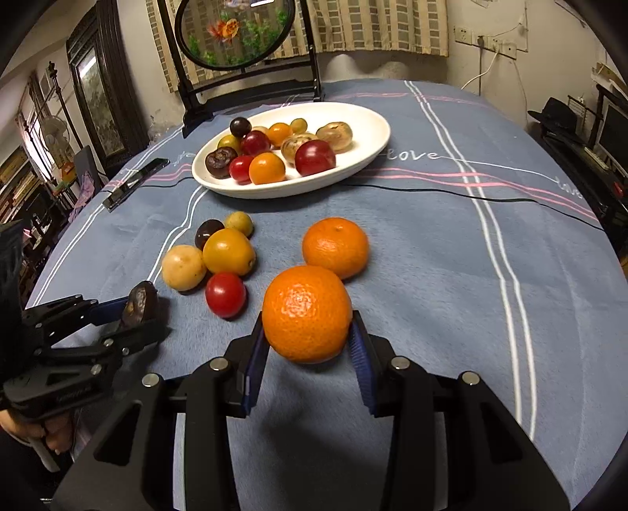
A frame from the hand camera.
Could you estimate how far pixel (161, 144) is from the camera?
48.2 centimetres.
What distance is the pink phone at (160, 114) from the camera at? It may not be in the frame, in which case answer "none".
none
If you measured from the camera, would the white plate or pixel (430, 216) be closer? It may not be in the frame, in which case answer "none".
Pixel (430, 216).
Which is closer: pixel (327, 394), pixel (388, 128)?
Pixel (327, 394).
